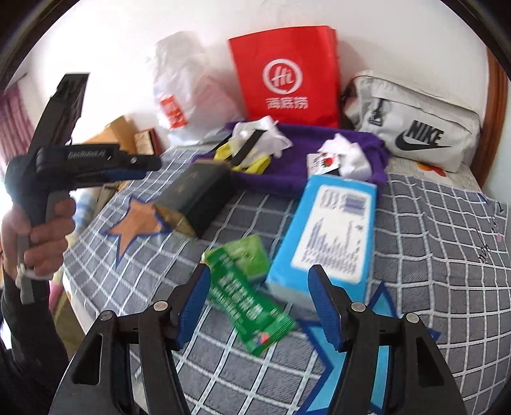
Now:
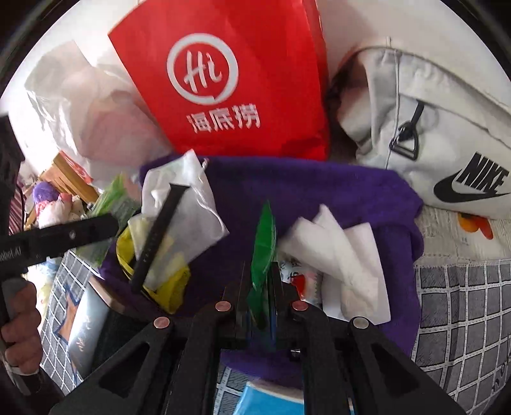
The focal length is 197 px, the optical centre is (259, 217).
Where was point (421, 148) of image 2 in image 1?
[384, 121]
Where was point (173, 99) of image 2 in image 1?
[261, 87]
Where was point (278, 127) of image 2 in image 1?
[315, 110]
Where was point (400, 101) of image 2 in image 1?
[373, 100]
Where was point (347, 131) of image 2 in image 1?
[348, 116]
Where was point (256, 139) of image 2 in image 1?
[302, 115]
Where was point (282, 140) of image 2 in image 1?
[316, 117]
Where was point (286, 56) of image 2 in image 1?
[322, 77]
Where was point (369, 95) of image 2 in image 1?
[358, 98]
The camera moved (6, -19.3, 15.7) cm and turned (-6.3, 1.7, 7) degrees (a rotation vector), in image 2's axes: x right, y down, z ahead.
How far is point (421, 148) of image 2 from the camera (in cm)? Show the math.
Match in image 1: (384, 121)
Lens distortion: too large to triangulate
Depth by eye ≈ 13.7 cm
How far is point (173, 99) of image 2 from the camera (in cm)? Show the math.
Match in image 1: (261, 87)
Lens distortion: too large to triangulate
Depth by eye ≈ 19.1 cm
